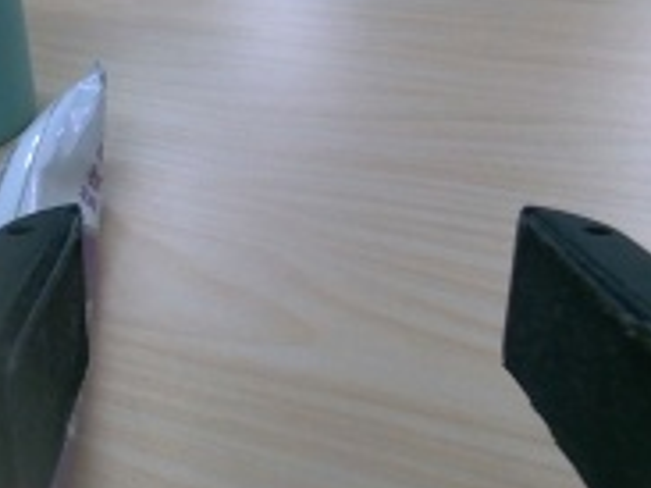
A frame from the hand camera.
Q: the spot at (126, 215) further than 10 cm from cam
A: Yep
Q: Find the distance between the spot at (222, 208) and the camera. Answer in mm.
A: 242 mm
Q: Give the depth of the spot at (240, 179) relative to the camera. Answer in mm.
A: 255 mm
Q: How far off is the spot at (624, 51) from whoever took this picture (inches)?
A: 12.6 in
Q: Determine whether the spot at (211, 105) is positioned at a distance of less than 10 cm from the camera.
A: Nope
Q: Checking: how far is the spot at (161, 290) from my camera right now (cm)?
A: 21.2 cm
